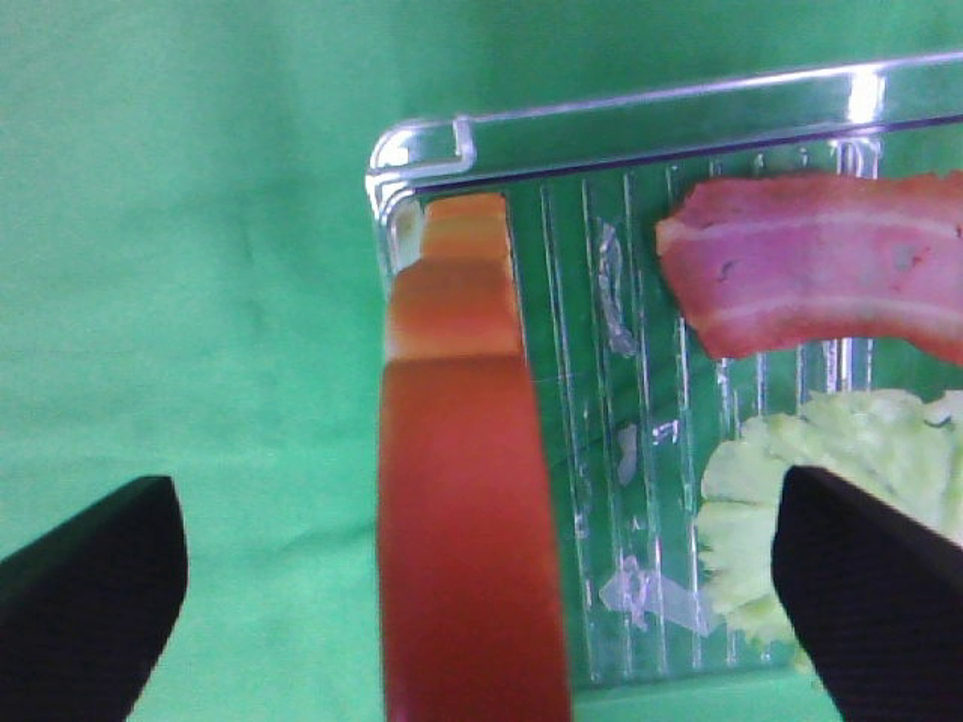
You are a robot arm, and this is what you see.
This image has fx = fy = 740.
Compared with the fingertips, the pink-red meat strip sits off to the side by 0.081 m right.
Along where the gripper points, the separation between its tips and the pink-red meat strip is 0.088 m.
In the gripper's frame, the pink-red meat strip sits relative to its pointing line, up or down, at 0.019 m up.
